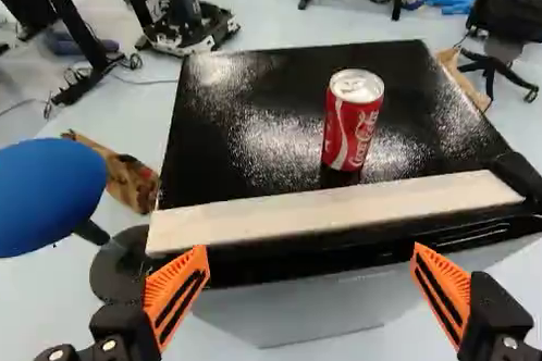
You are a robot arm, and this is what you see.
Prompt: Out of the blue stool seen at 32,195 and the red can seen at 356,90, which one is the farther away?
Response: the blue stool

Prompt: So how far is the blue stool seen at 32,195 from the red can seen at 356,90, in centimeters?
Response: 67.5 centimeters

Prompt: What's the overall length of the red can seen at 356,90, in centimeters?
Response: 11.2 centimeters

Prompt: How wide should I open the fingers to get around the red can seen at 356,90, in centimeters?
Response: 5.2 centimeters

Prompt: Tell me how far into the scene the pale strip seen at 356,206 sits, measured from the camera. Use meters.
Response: 0.299 meters

